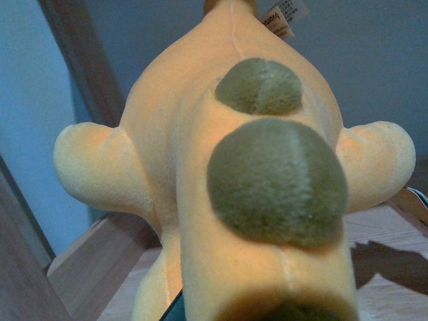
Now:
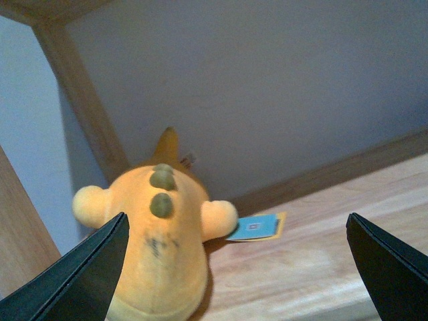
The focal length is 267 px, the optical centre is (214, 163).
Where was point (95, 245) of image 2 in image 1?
on the gripper
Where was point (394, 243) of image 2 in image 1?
on the gripper
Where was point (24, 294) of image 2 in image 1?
on the gripper
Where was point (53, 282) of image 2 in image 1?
on the gripper
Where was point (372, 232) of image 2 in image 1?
on the gripper
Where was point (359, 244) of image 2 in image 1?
on the gripper
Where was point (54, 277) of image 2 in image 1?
on the gripper
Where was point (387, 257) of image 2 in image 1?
on the gripper
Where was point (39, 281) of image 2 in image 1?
on the gripper
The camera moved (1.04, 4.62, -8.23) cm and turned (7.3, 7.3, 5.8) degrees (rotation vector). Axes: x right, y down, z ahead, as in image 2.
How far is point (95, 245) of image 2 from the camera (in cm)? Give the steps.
Same point in image 1: it moves with the camera, so can't triangulate
Estimated depth ≈ 8.1 cm
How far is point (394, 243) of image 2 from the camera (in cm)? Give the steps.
Same point in image 1: it moves with the camera, so can't triangulate
Estimated depth ≈ 8.2 cm
